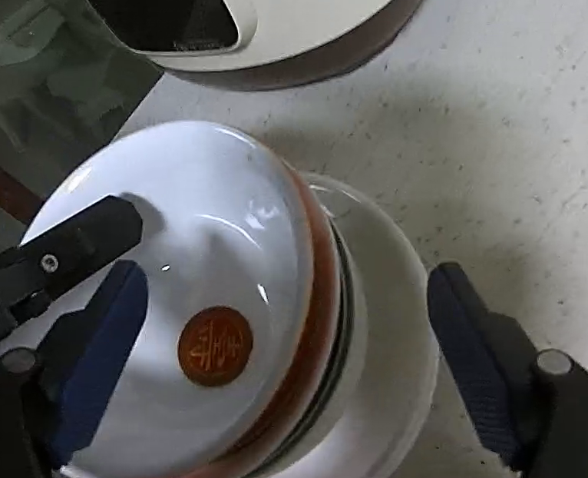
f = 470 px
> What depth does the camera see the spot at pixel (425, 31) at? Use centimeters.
24.8
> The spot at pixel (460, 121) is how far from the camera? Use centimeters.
21.4
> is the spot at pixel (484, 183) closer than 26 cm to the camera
yes
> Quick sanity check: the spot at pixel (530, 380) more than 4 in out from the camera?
no
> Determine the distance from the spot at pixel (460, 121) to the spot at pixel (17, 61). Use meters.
0.558
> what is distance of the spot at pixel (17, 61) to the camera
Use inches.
20.1
